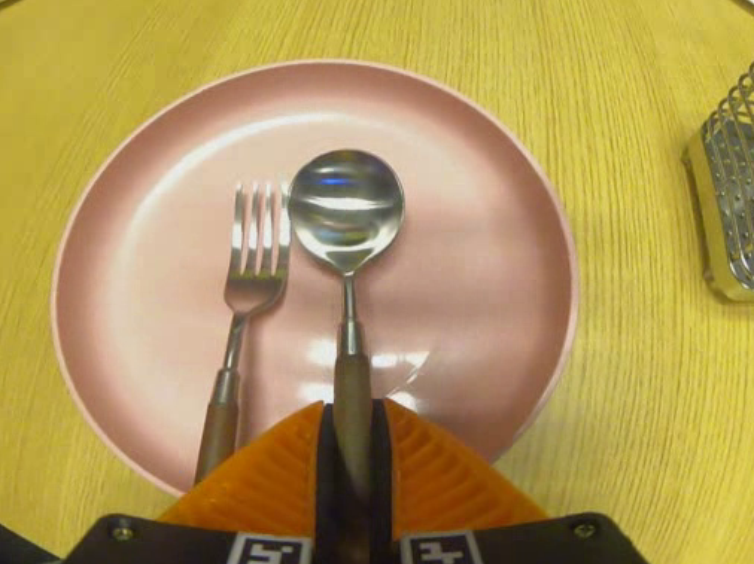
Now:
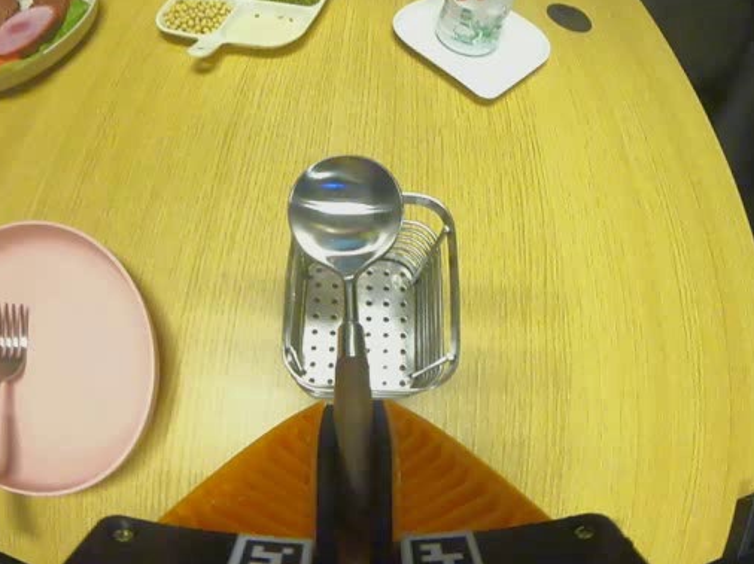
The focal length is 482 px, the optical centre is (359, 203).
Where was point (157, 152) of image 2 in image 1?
[457, 13]
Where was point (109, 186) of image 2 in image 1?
[400, 44]
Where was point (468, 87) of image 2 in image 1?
out of view
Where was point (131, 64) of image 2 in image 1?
out of view
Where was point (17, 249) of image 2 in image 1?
[274, 104]
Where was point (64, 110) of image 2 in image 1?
out of view
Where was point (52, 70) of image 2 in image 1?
out of view
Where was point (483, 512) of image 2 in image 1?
on the gripper
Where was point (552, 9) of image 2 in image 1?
out of view
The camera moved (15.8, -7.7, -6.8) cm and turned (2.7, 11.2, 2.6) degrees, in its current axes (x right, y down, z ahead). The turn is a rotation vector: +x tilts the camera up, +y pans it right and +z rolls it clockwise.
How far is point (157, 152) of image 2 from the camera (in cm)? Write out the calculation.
In image 1: (457, 13)
Lens distortion: too large to triangulate
Depth by eye ≈ 35.2 cm
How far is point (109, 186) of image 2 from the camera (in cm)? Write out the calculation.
In image 1: (400, 44)
Lens distortion: too large to triangulate
Depth by eye ≈ 33.2 cm
